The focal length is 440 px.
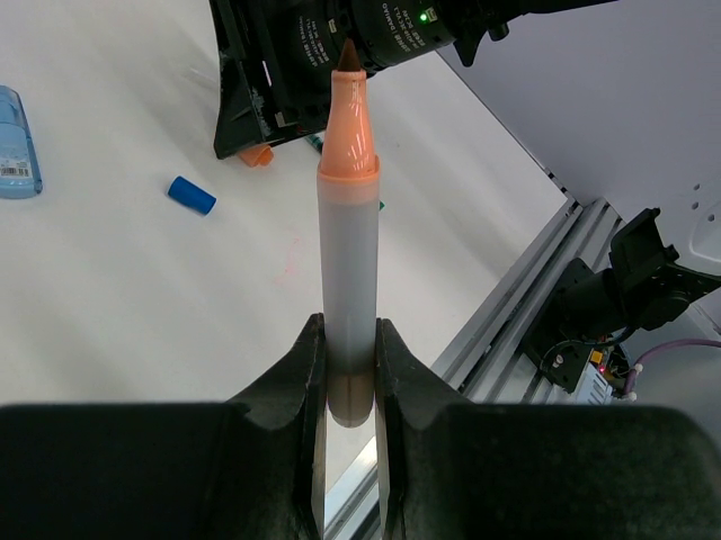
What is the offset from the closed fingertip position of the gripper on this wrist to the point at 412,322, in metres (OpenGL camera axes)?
(0.046, -0.022, -0.232)

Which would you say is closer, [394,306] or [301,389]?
[301,389]

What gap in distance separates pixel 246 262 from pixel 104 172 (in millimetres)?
115

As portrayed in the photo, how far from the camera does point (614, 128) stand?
2.149 feet

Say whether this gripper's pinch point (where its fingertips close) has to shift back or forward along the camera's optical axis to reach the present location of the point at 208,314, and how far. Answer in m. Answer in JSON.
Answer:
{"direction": "forward", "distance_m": 0.144}

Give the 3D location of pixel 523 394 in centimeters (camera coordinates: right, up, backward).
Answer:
(15.0, -11.2, -40.7)

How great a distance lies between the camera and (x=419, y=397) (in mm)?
82

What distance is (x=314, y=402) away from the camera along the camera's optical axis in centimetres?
9.3

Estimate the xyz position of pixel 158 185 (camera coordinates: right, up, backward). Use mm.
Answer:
(-149, 65, -319)

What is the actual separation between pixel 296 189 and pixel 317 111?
0.324 feet

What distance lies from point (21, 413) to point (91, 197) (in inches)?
11.98

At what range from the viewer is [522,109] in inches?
28.29

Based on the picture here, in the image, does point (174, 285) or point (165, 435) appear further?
point (174, 285)

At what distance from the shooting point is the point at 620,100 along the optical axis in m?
0.64

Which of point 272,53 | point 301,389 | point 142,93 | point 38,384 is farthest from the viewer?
point 142,93

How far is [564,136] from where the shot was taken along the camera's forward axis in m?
0.70

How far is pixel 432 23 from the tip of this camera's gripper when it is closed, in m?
0.17

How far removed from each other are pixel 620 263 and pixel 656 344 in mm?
239

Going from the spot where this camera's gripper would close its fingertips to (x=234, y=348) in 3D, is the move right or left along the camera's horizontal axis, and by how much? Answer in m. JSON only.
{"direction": "left", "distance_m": 0.083}

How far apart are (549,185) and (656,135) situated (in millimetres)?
168

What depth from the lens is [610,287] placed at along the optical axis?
43.1 centimetres

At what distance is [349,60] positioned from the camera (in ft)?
0.30

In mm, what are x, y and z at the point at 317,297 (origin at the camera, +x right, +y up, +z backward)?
(-35, -18, -343)

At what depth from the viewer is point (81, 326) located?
0.824 feet

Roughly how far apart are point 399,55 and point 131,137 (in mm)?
210

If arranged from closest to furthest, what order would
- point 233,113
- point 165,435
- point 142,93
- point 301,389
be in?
point 165,435, point 301,389, point 233,113, point 142,93

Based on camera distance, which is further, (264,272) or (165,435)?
(264,272)
